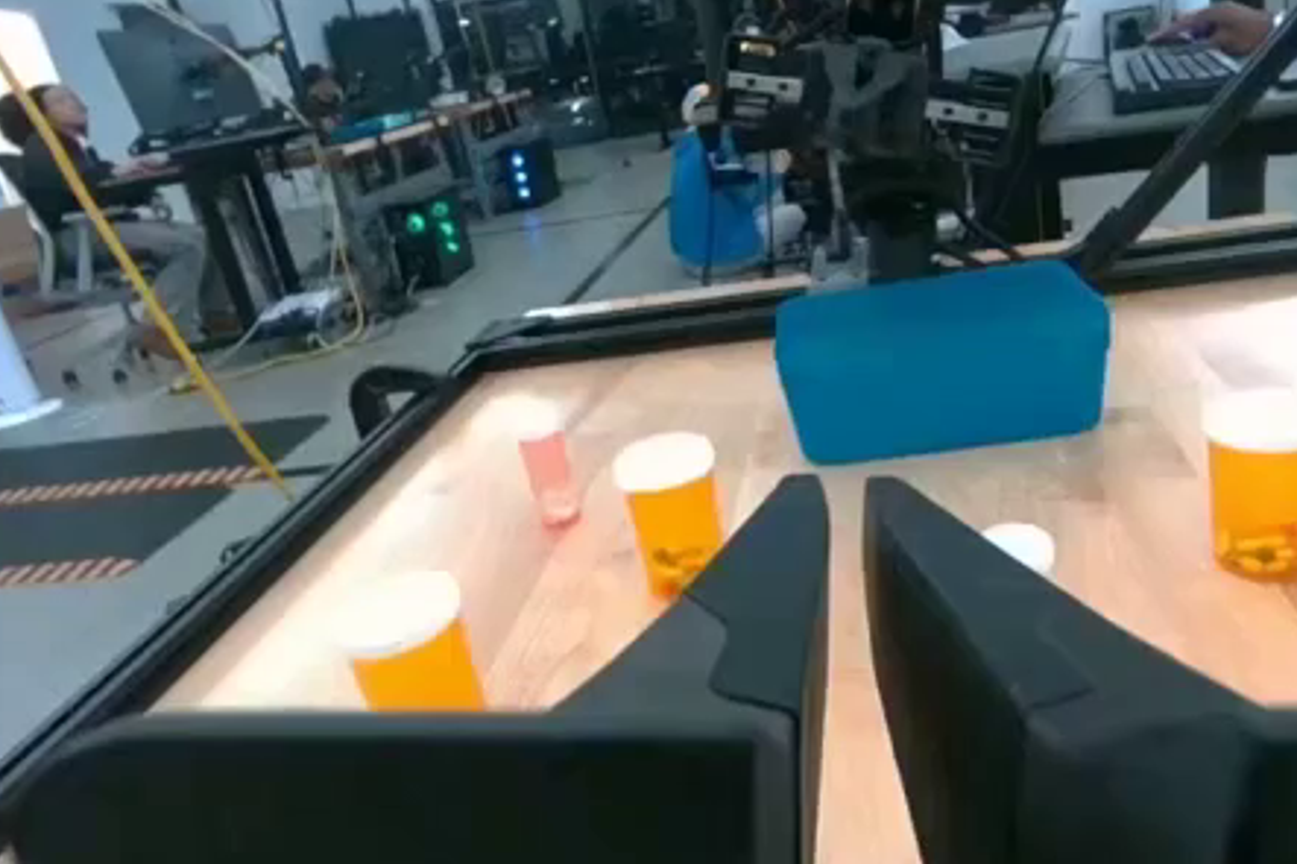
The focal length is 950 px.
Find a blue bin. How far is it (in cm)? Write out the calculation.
Location: (932, 364)
Endpoints: (783, 385), (1108, 340)
Span in pixels = sqrt((1108 - 783)^2 + (385 - 340)^2) = 328 px
True span: about 17.4 cm
Depth = focal length * true span / span in pixels = 950 * 17.4 / 328 = 50.4 cm
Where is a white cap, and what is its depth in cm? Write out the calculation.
Location: (666, 461)
Endpoints: (612, 469), (714, 455)
Span in pixels = sqrt((714 - 612)^2 + (469 - 455)^2) = 103 px
True span: about 4.6 cm
Depth = focal length * true span / span in pixels = 950 * 4.6 / 103 = 42.4 cm
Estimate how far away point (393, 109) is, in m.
4.96
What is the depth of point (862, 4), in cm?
57.7
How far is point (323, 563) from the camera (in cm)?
52.6
